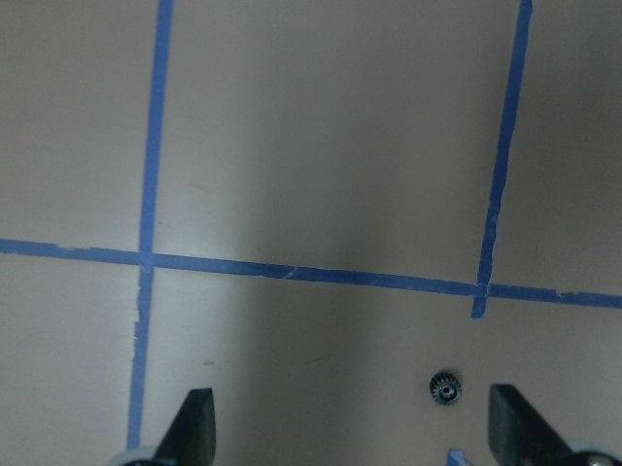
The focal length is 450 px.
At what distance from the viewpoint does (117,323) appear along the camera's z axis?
32.7 centimetres

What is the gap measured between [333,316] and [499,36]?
0.23m

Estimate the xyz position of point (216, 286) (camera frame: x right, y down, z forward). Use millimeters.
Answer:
(-70, 38, 325)

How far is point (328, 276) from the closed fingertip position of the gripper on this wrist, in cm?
16.7

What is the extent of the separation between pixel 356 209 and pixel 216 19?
0.528 ft

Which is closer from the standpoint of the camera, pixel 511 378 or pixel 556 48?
pixel 556 48

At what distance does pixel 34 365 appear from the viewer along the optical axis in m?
0.33

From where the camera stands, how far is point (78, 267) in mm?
322

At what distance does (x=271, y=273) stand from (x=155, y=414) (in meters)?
0.14

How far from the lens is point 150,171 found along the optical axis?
316mm

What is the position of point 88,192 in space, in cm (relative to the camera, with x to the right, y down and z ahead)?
(-15.8, -3.0, 31.7)

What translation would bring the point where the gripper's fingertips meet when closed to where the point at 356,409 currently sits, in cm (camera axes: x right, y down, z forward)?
(1.9, 7.3, 17.6)

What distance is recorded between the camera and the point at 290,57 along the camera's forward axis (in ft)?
1.01

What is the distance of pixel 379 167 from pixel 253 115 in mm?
95

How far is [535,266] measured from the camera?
1.072 feet

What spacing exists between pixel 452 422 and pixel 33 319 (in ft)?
1.04

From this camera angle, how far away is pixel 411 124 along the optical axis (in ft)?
1.03

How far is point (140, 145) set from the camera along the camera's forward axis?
0.31m

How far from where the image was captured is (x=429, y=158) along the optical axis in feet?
1.04

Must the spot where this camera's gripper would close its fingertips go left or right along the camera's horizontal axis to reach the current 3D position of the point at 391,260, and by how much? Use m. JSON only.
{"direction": "right", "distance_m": 0.043}

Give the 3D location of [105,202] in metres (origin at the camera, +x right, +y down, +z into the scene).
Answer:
(-0.147, -0.023, 0.318)

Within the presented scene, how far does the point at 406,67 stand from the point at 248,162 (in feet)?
0.42

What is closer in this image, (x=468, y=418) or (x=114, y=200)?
(x=114, y=200)

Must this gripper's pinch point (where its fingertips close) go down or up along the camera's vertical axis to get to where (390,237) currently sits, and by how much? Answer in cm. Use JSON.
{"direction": "up", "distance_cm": 5.6}
